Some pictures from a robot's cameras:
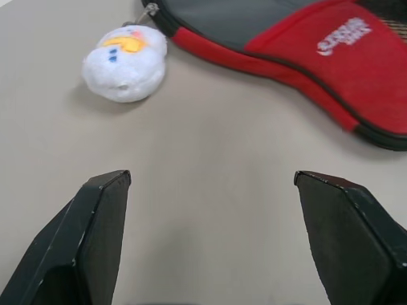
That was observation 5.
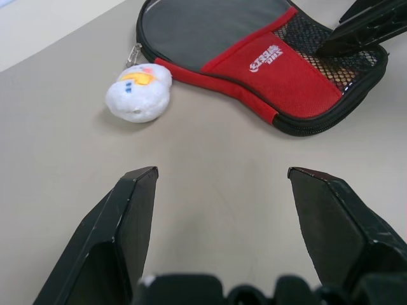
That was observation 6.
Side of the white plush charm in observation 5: left.
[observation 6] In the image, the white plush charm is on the left.
